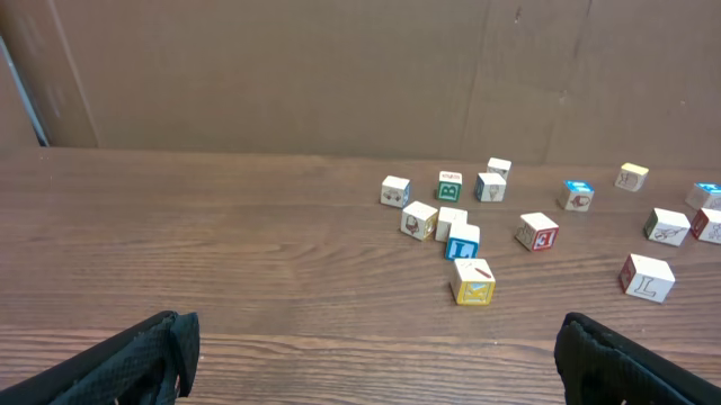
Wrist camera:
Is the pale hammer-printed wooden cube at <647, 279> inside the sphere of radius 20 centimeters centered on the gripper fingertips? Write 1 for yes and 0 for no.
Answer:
0
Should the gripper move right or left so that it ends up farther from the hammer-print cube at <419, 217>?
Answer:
left
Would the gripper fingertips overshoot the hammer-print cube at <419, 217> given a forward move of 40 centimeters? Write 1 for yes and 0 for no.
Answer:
1
